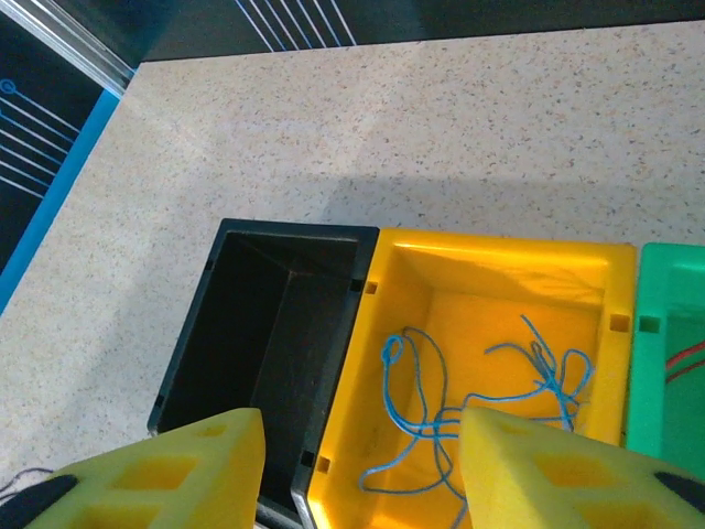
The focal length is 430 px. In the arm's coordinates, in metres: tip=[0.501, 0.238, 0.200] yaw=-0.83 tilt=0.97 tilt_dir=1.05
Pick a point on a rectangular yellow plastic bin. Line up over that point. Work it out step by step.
Rectangular yellow plastic bin: at (464, 289)
Going straight down, the gripper lands at: (492, 456)
Error right in the image: about -0.001 m
Error up in the image: about 0.095 m
Image right, in the arm's axes = (cos(yaw), sin(yaw)) = (cos(-0.83), sin(-0.83)) = (0.675, -0.738)
Image up, in the arm's axes = (-sin(yaw), cos(yaw)) = (0.738, 0.675)
Move = error right * image right + error up * image up = -0.001 * (0.675, -0.738) + 0.095 * (0.738, 0.675) = (0.069, 0.065) m
Target = tip + move = (0.501, 0.238) + (0.069, 0.065) = (0.570, 0.303) m
Length of the move = sqrt(0.069^2 + 0.065^2) = 0.095 m
Lined up already (within 0.02 m)? 0.095 >= 0.02, so no
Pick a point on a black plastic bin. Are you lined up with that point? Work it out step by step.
Black plastic bin: at (266, 336)
Going straight down, the gripper lands at: (492, 456)
Error right in the image: about -0.156 m
Error up in the image: about 0.089 m
Image right, in the arm's axes = (cos(yaw), sin(yaw)) = (cos(-0.83), sin(-0.83)) = (0.675, -0.738)
Image up, in the arm's axes = (-sin(yaw), cos(yaw)) = (0.738, 0.675)
Move = error right * image right + error up * image up = -0.156 * (0.675, -0.738) + 0.089 * (0.738, 0.675) = (-0.040, 0.175) m
Target = tip + move = (0.501, 0.238) + (-0.040, 0.175) = (0.461, 0.413) m
Length of the move = sqrt((-0.040)^2 + 0.175^2) = 0.180 m
Lined up (within 0.02 m)? 0.180 >= 0.02, so no
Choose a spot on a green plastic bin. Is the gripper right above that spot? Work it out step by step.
Green plastic bin: at (654, 408)
Going straight down, the gripper lands at: (492, 456)
Error right in the image: about 0.071 m
Error up in the image: about 0.012 m
Image right, in the arm's axes = (cos(yaw), sin(yaw)) = (cos(-0.83), sin(-0.83)) = (0.675, -0.738)
Image up, in the arm's axes = (-sin(yaw), cos(yaw)) = (0.738, 0.675)
Move = error right * image right + error up * image up = 0.071 * (0.675, -0.738) + 0.012 * (0.738, 0.675) = (0.057, -0.044) m
Target = tip + move = (0.501, 0.238) + (0.057, -0.044) = (0.558, 0.194) m
Length of the move = sqrt(0.057^2 + (-0.044)^2) = 0.072 m
Lined up (within 0.02 m)? 0.072 >= 0.02, so no
